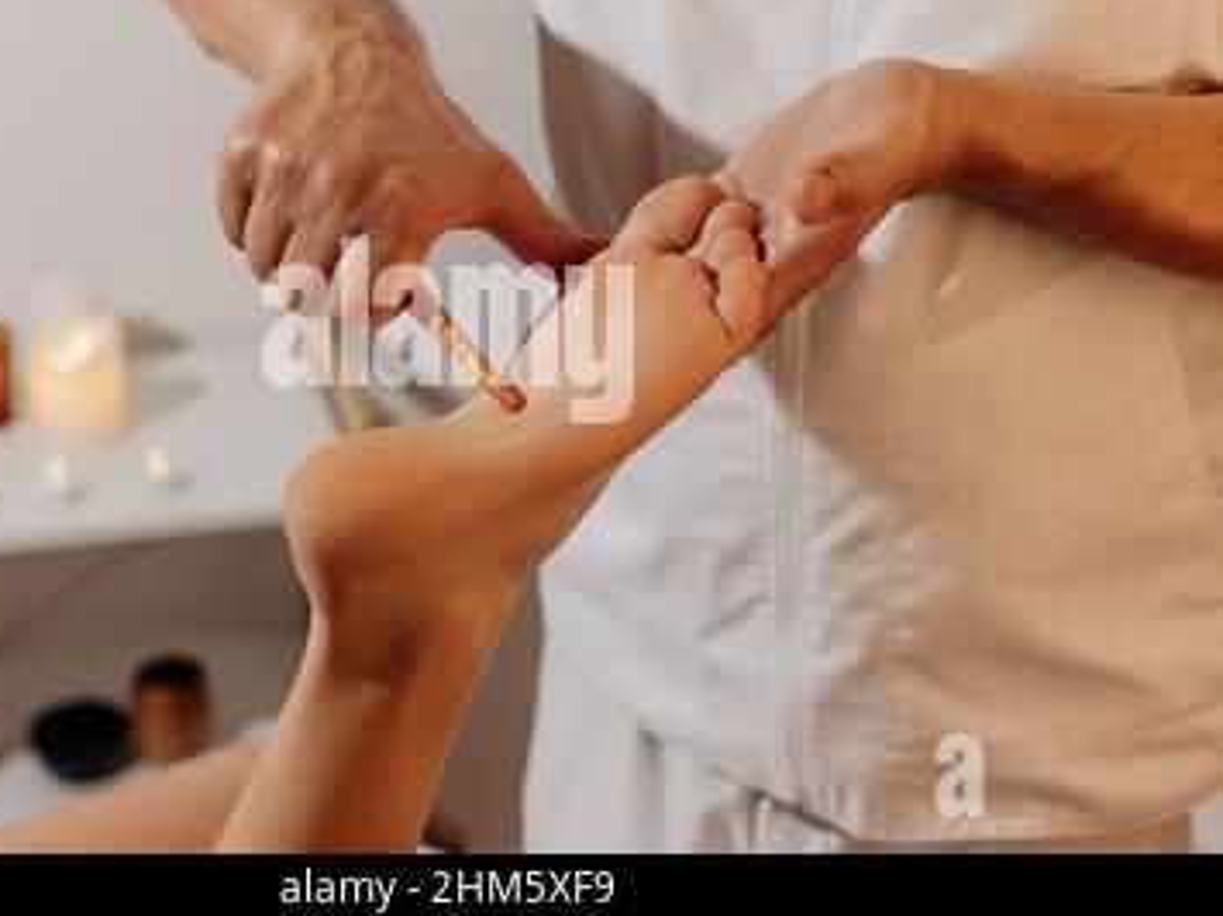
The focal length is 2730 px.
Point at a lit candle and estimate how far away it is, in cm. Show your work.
Pixel: (77, 377)
Endpoints: (74, 439), (87, 311)
Size in the image = sqrt((87 - 74)**2 + (439 - 311)**2) = 129 px
Actual size ~ 10.5 cm
Distance = focal length * actual size / size in the image = 2730 * 10.5 / 129 = 222.2 cm
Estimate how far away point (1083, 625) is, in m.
1.734
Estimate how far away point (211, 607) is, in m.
2.504
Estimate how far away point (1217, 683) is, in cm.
177.5
